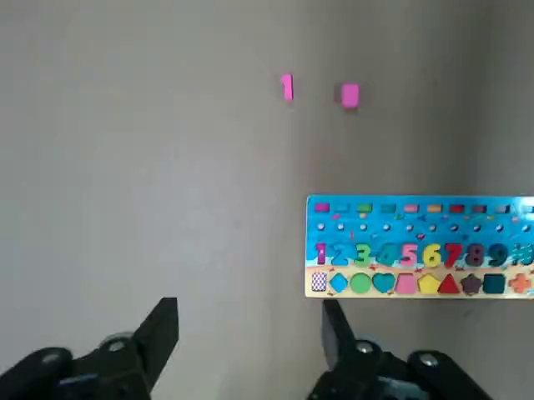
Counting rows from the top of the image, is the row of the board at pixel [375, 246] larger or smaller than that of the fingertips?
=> smaller
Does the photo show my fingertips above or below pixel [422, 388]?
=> above
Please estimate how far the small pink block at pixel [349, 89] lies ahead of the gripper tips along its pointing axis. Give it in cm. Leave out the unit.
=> 37.0
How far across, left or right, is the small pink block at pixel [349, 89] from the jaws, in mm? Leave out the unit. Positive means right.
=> 126
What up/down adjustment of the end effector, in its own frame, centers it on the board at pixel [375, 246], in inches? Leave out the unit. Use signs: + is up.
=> -2.7
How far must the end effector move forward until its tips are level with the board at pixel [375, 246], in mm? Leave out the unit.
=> 386
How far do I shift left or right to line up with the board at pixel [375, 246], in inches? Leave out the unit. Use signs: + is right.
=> 7.2
